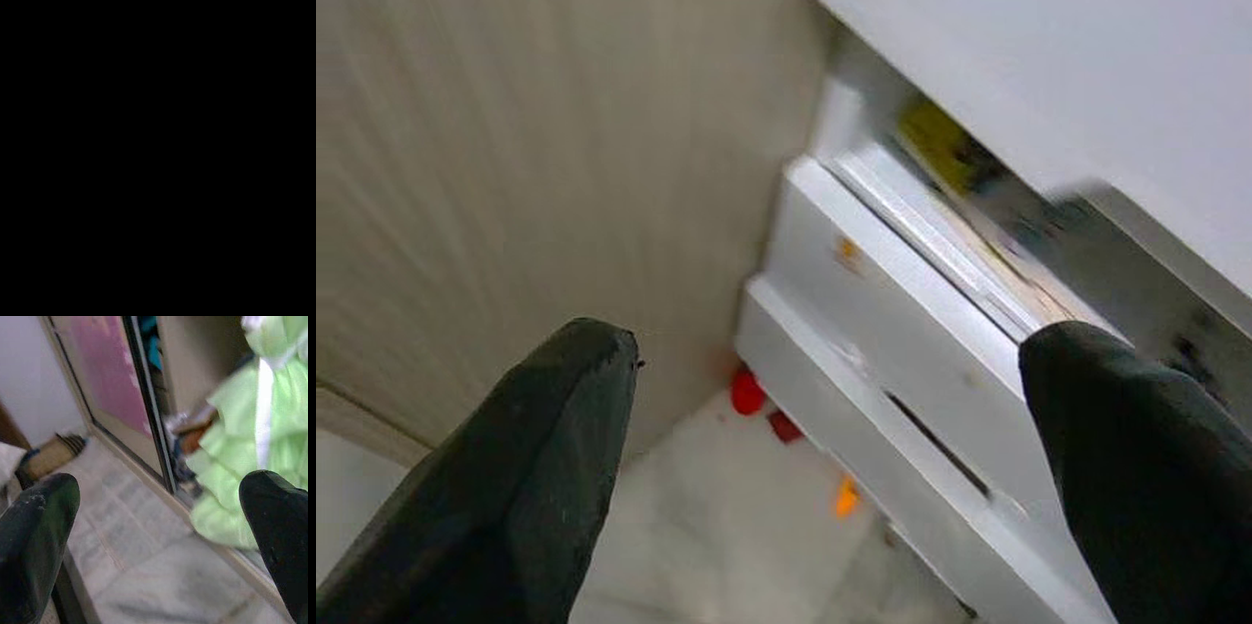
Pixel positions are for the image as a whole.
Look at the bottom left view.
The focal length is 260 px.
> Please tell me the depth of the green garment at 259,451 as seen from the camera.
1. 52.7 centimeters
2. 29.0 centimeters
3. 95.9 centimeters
1
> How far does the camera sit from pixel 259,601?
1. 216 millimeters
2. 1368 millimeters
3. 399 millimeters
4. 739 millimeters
4
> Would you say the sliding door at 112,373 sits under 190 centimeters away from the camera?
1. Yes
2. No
1
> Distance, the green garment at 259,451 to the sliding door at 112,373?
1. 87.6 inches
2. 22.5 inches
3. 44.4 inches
2
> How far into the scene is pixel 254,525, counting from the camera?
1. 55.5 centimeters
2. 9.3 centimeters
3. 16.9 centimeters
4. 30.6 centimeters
2
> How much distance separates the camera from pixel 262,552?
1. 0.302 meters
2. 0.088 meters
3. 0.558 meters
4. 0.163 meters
2
